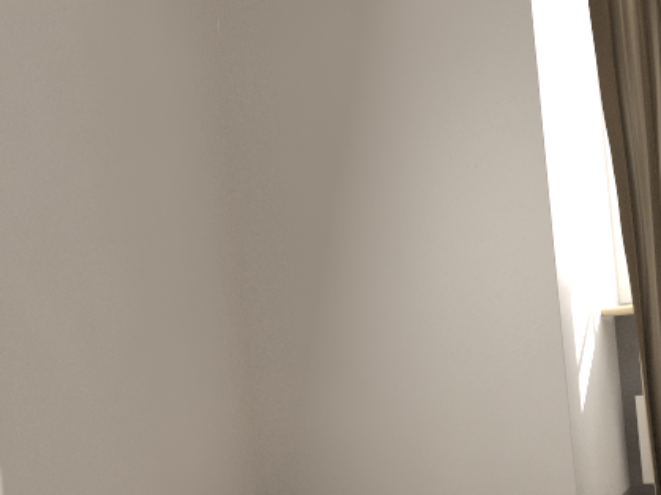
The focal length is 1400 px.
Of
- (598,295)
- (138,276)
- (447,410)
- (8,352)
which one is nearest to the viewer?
(8,352)

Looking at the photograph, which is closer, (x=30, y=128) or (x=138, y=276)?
(x=30, y=128)

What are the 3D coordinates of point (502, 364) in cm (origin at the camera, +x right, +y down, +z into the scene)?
(60, 41, 486)

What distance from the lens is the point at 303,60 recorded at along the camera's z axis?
5.17 meters

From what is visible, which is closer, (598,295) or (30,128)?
(30,128)

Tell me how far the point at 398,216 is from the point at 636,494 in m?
1.59

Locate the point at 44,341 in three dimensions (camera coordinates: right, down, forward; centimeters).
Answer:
(-80, 27, 411)

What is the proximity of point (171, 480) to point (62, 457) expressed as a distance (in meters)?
0.61

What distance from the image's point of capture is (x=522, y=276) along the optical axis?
15.9 feet

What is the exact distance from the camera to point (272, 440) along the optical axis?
5213mm

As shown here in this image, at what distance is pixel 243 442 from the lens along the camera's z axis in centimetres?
515

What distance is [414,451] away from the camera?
4993 millimetres

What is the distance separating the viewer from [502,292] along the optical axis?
486 centimetres

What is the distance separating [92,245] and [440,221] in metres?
1.25

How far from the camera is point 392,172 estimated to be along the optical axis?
5.03 m

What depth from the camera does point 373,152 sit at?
5056mm

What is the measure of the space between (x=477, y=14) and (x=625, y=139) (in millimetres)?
681

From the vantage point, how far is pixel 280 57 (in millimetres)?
5200

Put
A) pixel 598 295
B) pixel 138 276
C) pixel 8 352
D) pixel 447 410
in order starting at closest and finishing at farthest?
pixel 8 352, pixel 138 276, pixel 447 410, pixel 598 295

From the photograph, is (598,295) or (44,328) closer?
(44,328)

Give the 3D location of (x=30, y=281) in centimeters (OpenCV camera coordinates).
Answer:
(-84, 10, 408)

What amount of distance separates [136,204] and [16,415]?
3.07ft

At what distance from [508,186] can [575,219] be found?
408mm
